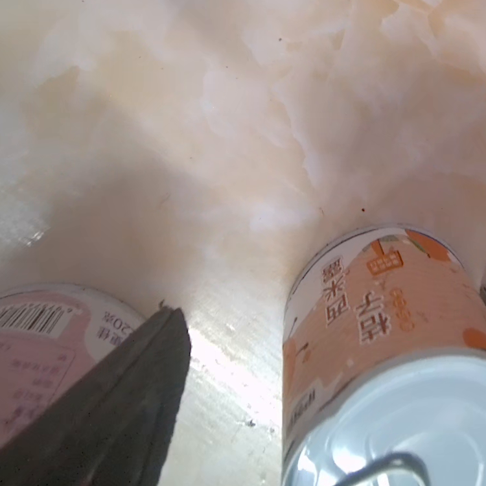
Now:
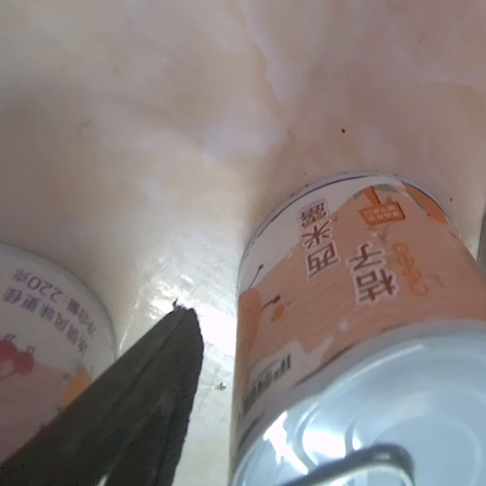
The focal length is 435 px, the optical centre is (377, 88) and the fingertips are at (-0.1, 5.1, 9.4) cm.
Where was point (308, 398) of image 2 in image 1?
[325, 422]
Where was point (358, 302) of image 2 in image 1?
[360, 342]
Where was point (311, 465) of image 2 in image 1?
[341, 475]
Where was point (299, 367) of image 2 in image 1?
[320, 398]
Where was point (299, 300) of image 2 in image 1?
[320, 345]
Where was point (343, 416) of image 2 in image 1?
[358, 434]
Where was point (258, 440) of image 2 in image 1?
[293, 459]
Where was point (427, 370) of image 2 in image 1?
[423, 392]
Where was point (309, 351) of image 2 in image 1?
[326, 385]
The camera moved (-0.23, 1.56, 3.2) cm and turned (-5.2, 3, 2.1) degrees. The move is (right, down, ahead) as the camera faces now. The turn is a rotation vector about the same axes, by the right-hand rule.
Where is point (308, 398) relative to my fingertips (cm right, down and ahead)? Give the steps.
In image 1: (325, 422)
Lens distortion: small, but non-square pixels can throw off triangulation
Depth by eye ~ 7.6 cm
Right of the camera ~ -1.2 cm
Down from the camera ~ 5.1 cm
Offset = (right, down, depth) - fingertips = (-1.2, 5.1, 7.6) - (-0.1, 5.1, 9.4) = (-1.1, 0.0, -1.8) cm
Would the fingertips close on that exact spot? yes
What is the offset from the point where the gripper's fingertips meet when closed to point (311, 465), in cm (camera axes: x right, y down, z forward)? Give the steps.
In image 1: (341, 475)
Lens distortion: small, but non-square pixels can throw off triangulation
Depth by eye ~ 7.9 cm
Right of the camera ~ -1.2 cm
Down from the camera ~ 6.4 cm
Offset = (right, down, depth) - fingertips = (-1.2, 6.4, 7.9) - (-0.1, 5.1, 9.4) = (-1.1, 1.3, -1.5) cm
Would the fingertips close on that exact spot? yes
